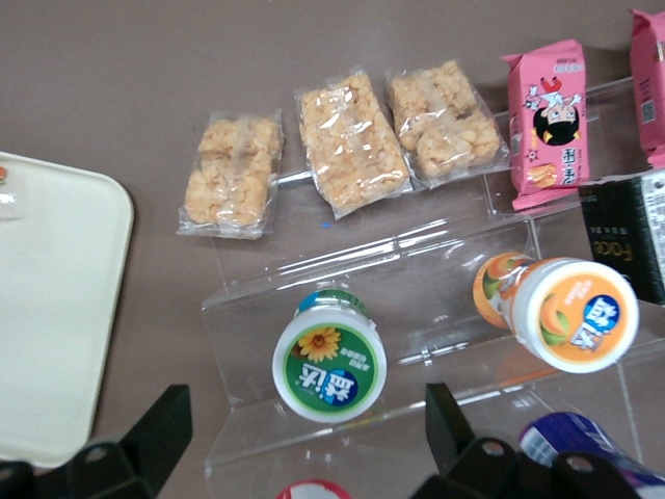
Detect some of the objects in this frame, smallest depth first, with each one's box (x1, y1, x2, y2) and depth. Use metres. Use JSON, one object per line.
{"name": "green labeled round container", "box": [272, 289, 387, 423], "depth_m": 0.189}
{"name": "orange labeled round container", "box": [473, 253, 639, 373], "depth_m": 0.190}
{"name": "blue container", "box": [520, 413, 665, 499], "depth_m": 0.196}
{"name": "black box", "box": [578, 169, 665, 305], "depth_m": 0.227}
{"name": "pink snack package", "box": [503, 40, 589, 210], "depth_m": 0.287}
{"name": "white tray", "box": [0, 153, 133, 467], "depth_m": 0.356}
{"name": "clear plastic display rack", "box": [203, 79, 665, 499], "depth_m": 0.356}

